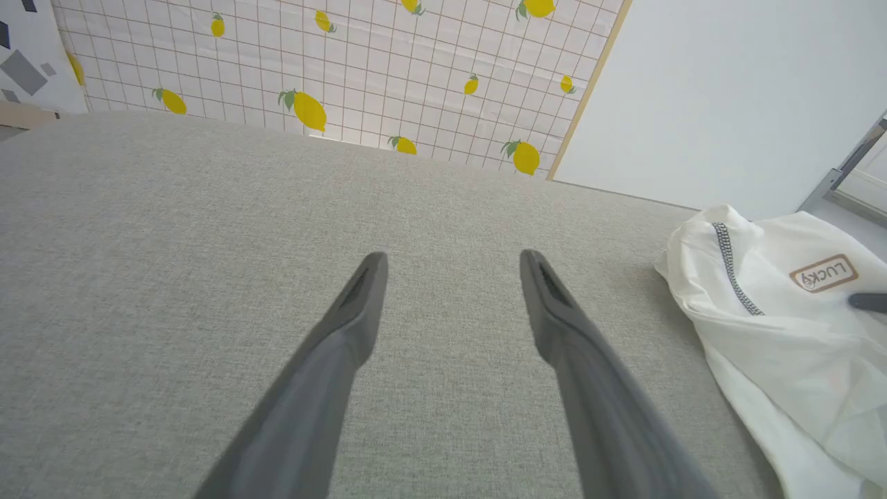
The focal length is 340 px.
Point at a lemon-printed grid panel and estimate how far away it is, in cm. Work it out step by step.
Position in the image: (346, 63)
Edges: (84, 88), (587, 88)
Apparent size = 587 - 84 = 503 px
Physical size: about 127.7 cm
Depth = focal length * physical size / apparent size = 340 * 127.7 / 503 = 86.3 cm
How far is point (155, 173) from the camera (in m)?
0.277
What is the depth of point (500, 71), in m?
0.823
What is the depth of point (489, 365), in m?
0.202
